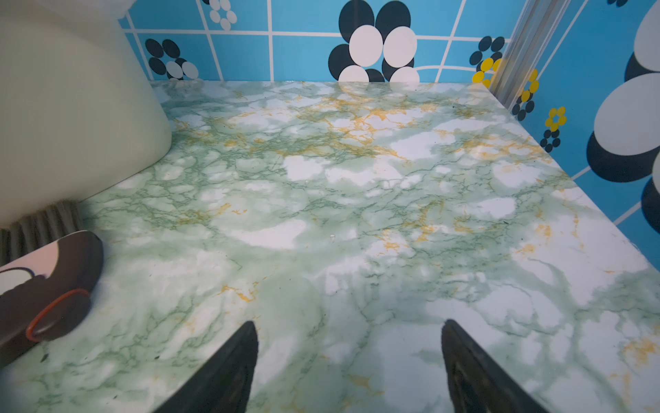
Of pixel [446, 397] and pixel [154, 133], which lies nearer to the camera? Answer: Pixel [446, 397].
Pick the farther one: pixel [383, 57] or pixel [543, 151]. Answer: Pixel [383, 57].
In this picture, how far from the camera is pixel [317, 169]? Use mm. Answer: Approx. 263 millimeters.
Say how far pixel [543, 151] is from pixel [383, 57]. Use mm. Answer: Approx. 273 millimeters.
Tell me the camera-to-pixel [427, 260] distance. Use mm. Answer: Approx. 194 millimeters.
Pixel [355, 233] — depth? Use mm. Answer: Approx. 209 millimeters.
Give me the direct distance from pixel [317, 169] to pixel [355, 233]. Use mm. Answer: Approx. 92 millimeters.
